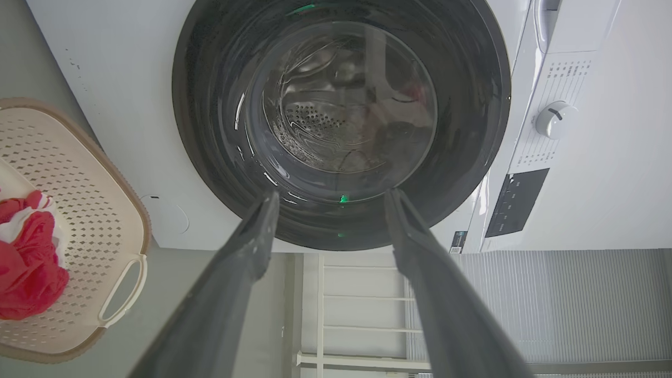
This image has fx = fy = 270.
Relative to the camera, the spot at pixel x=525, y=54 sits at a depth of 370 millimetres.
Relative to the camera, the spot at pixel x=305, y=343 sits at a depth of 2047 millimetres.
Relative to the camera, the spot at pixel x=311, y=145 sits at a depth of 528 millimetres.
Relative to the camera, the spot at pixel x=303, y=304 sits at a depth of 2099 millimetres.
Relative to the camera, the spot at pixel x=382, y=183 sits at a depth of 518 millimetres.
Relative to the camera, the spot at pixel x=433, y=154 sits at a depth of 447 millimetres.
